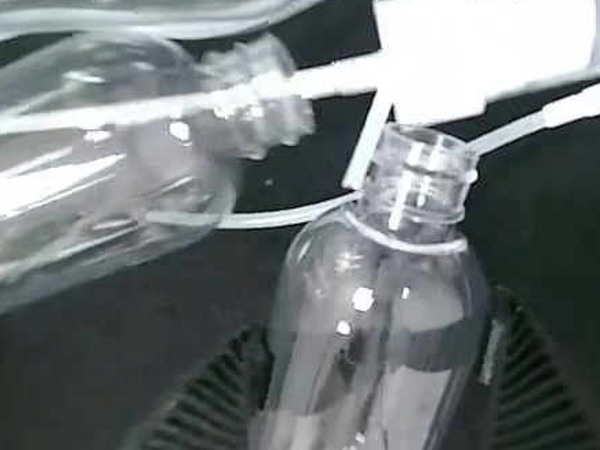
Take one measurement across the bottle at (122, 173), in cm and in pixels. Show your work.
Actual span ≈ 5.1 cm
Endpoints: (73, 38), (152, 256)
Span in the image = √((152 - 73)² + (256 - 38)²) = 232 px
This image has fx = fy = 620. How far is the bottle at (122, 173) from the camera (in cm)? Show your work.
Depth = focal length × actual span / span in the image = 620 × 5.1 / 232 = 13.6 cm
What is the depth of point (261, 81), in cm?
13.0
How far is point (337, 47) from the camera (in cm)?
13.3
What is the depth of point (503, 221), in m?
0.144
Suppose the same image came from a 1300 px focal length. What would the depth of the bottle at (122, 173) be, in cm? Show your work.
Depth = focal length × actual span / span in the image = 1300 × 5.1 / 232 = 28.6 cm
